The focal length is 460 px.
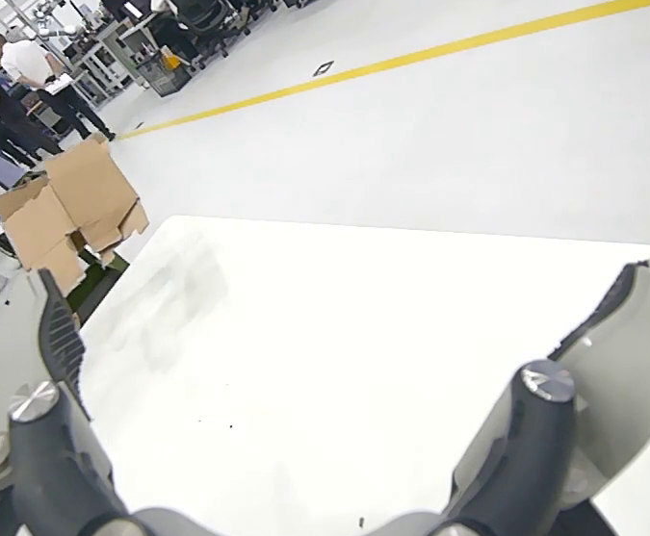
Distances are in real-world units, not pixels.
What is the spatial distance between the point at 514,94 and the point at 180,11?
2519mm

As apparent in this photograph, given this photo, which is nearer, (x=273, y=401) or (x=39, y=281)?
(x=39, y=281)

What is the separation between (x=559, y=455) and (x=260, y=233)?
0.597 meters

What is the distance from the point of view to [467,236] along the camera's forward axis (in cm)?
43.2

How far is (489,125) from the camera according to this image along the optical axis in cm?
150.0

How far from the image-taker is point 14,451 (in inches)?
2.79

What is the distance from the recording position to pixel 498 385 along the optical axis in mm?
331

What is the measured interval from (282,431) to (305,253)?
0.720 feet

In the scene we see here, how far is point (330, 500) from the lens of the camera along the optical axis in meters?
0.353

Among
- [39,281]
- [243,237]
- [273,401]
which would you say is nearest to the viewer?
[39,281]

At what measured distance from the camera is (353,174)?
1717 mm

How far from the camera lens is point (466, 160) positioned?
1461 mm

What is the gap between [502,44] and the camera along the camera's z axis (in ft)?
5.741

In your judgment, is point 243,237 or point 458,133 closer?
point 243,237

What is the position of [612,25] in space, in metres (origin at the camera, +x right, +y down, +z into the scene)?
(0.977, -0.822, 1.469)

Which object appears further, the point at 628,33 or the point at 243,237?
the point at 628,33

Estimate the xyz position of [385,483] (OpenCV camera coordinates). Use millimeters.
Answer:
(43, 153, 336)

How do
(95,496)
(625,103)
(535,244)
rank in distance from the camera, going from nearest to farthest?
(95,496) < (535,244) < (625,103)

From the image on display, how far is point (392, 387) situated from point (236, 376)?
0.188m

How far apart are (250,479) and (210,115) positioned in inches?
115.73

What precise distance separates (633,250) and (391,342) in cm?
19.9

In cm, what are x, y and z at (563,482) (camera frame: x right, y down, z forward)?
(3.6, 3.2, 7.0)

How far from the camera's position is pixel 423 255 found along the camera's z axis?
451 mm
